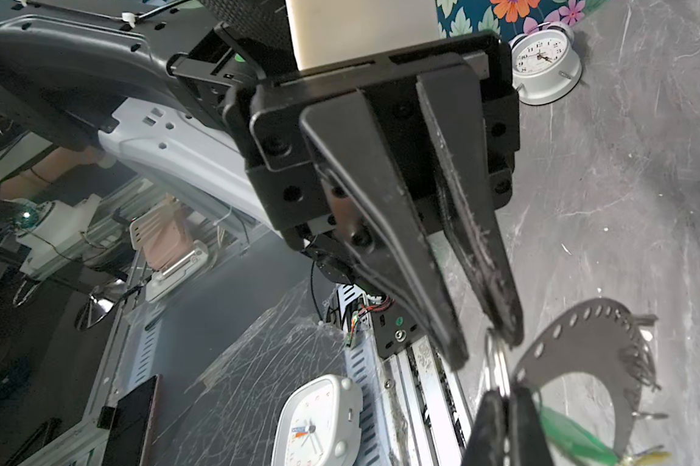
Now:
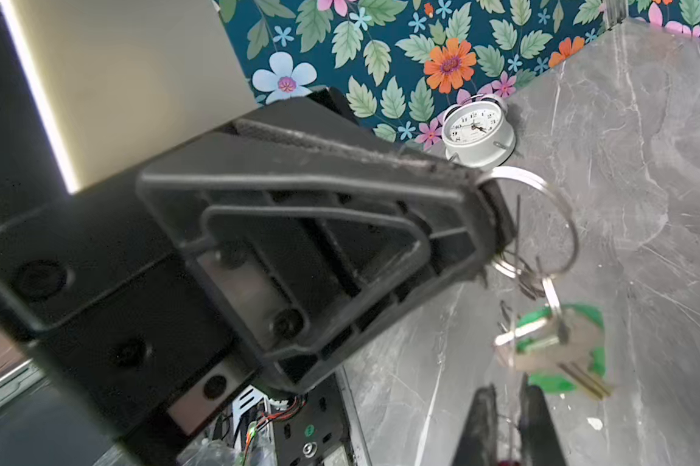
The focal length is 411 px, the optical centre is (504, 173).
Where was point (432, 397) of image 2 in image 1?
hidden
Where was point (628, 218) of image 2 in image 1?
[694, 149]
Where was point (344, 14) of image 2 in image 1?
out of view
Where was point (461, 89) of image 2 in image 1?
[528, 17]
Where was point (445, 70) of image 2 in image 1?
out of view
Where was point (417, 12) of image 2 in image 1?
out of view
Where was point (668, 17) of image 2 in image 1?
out of view
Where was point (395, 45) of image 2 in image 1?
out of view
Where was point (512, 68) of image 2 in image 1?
out of view
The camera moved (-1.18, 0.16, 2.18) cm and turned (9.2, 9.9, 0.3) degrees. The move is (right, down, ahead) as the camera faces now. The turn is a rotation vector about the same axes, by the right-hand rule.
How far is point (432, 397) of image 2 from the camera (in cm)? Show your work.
In image 1: hidden, so can't triangulate
Estimated depth ≈ 41.7 cm
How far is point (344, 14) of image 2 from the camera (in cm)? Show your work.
In image 1: out of view, so can't triangulate
Estimated depth ≈ 63.2 cm
